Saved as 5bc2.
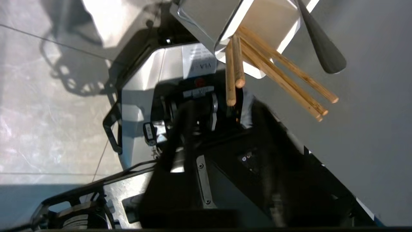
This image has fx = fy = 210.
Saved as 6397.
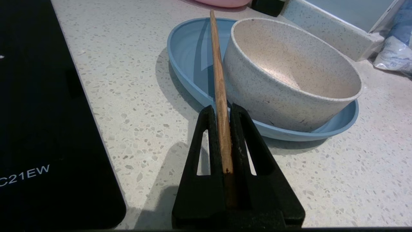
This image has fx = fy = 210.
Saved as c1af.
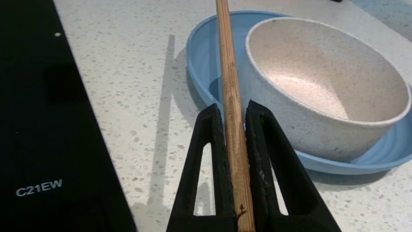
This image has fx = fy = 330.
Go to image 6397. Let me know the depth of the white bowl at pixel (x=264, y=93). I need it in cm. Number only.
14.3

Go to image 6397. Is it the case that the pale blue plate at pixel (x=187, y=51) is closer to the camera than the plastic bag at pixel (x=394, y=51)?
Yes

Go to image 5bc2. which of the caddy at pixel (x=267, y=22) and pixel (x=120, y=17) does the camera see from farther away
pixel (x=120, y=17)

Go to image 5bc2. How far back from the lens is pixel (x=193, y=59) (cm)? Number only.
57.5

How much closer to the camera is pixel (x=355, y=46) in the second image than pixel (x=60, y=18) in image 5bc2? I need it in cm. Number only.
23.5

